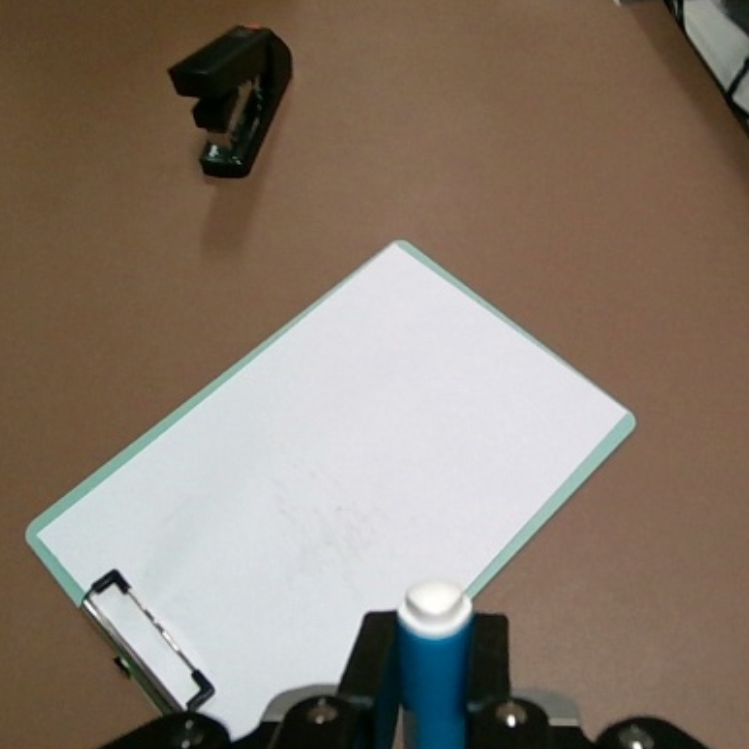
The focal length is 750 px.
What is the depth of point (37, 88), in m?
0.645
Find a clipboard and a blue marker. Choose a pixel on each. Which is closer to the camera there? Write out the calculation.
Clipboard: at (399, 436), depth ≈ 47.0 cm
Blue marker: at (434, 614), depth ≈ 14.4 cm
Compare the depths: 14.4 < 47.0
Answer: blue marker
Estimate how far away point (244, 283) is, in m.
0.534
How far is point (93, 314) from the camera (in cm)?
52.3
